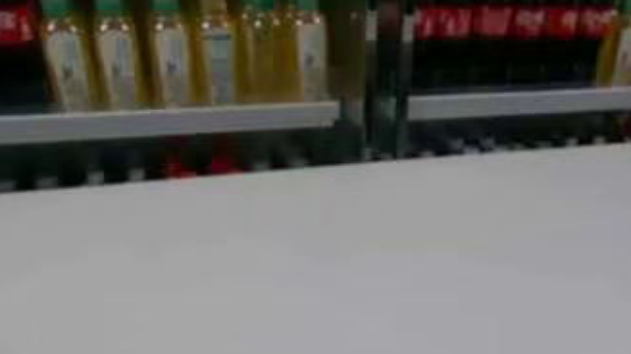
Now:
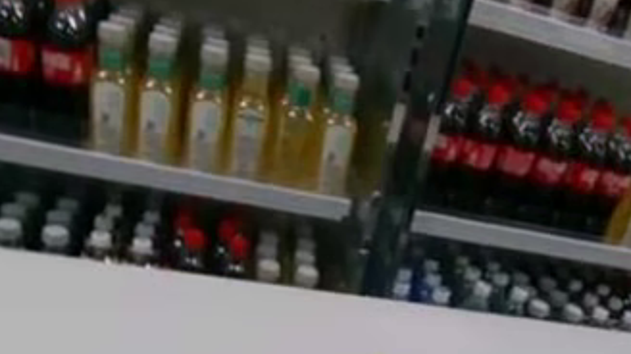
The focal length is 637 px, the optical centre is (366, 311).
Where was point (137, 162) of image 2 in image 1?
[111, 114]
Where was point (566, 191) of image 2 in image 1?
[549, 40]
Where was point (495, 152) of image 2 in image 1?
[471, 16]
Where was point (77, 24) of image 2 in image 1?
out of view
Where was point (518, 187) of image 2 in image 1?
[501, 48]
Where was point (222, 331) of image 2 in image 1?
[296, 216]
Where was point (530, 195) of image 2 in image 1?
[514, 53]
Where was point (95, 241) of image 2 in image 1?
hidden
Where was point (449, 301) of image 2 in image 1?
hidden
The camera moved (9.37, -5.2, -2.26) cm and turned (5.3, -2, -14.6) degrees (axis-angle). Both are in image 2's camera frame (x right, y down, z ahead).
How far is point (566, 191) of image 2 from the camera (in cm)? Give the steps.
In image 1: (549, 40)
Lens distortion: small
Corrected for the turn = (549, 40) rotated by (-5.3, 2, 14.6) degrees = (621, 160)
Parallax in x = 621 - 566 = 55 px
Pixels from centre = 621 - 366 = 255 px
Depth = (focal length · move right - pixels from centre · move ahead) / parallax = (637 · 9.37 - 255 · (-2.26)) / 55 = (5968.69 - (-576.3)) / 55 = 6544.99 / 55 = 119.0 cm
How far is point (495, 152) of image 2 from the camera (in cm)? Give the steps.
In image 1: (471, 16)
Lens distortion: small
Corrected for the turn = (471, 16) rotated by (-5.3, 2, 14.6) degrees = (552, 119)
Parallax in x = 552 - 495 = 57 px
Pixels from centre = 552 - 366 = 186 px
Depth = (focal length · move right - pixels from centre · move ahead) / parallax = (637 · 9.37 - 186 · (-2.26)) / 57 = (5968.69 - (-420.36)) / 57 = 6389.05 / 57 = 112.1 cm
